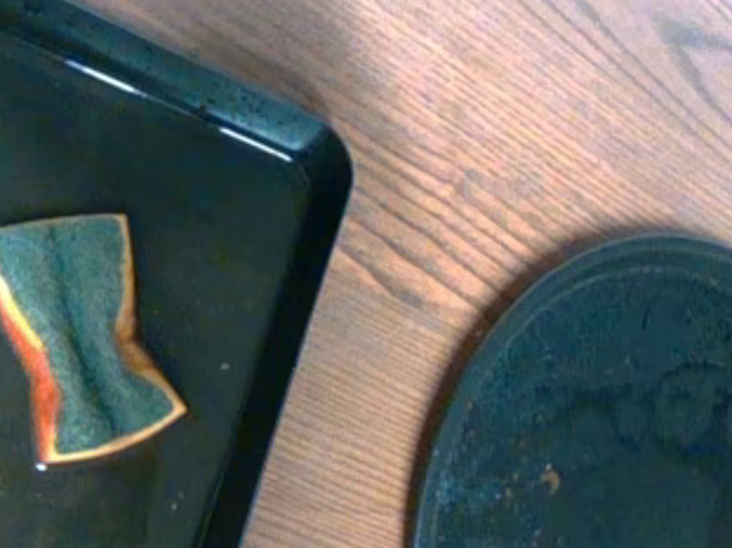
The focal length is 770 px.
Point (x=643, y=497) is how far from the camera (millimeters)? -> Around 416 millimeters
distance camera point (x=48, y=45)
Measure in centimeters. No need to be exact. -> Around 34 centimeters
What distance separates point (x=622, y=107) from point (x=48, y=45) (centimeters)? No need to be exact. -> Around 32 centimeters
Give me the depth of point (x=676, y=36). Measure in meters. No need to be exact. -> Around 0.50 meters
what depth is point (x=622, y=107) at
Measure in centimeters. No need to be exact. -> Around 47 centimeters
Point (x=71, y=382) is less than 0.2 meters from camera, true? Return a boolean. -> False
